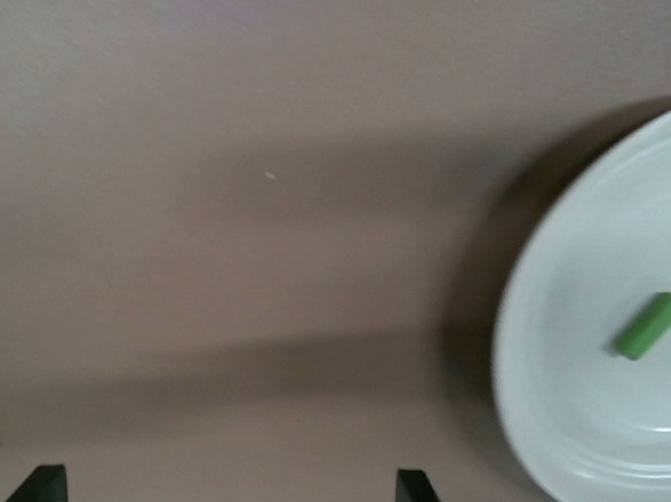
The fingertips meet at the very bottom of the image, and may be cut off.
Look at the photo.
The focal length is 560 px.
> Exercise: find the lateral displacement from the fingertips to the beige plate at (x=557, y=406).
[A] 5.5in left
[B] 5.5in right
[B] 5.5in right
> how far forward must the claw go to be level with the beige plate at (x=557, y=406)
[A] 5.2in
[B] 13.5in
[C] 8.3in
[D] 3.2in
[D] 3.2in
